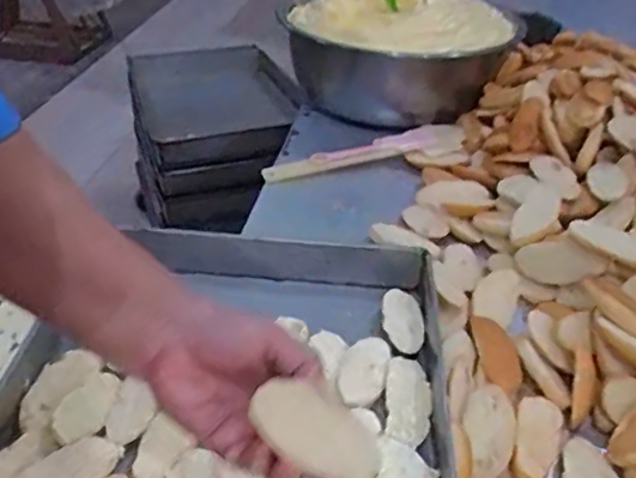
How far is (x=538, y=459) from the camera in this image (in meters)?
0.591

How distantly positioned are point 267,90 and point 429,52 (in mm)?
1068

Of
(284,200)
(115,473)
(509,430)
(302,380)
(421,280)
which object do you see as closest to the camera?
(302,380)

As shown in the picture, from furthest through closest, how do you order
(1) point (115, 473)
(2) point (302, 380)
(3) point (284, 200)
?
(3) point (284, 200) > (1) point (115, 473) > (2) point (302, 380)

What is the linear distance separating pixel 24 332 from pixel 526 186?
621 mm

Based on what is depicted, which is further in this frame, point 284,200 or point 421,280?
point 284,200

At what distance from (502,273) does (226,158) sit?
102.5 cm

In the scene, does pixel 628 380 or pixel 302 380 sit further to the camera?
pixel 628 380

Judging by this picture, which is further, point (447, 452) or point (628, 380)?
point (628, 380)

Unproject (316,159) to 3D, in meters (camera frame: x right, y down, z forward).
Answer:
(-0.002, -0.113, 1.007)

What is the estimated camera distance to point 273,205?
92.9cm

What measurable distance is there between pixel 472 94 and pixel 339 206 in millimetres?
342

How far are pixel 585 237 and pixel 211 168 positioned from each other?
109.7 cm

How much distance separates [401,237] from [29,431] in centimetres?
45.2

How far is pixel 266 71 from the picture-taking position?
2.131 metres

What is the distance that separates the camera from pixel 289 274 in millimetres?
808

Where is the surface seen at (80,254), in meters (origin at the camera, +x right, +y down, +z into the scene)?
(-0.138, 0.009, 0.404)

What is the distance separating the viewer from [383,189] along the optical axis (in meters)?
0.977

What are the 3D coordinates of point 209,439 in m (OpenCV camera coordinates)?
(-0.064, 0.118, 0.412)

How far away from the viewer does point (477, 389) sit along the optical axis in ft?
2.042

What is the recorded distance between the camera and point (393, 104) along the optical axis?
110.9cm

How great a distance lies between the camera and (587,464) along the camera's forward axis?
577mm

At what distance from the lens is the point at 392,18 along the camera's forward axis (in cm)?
115.2
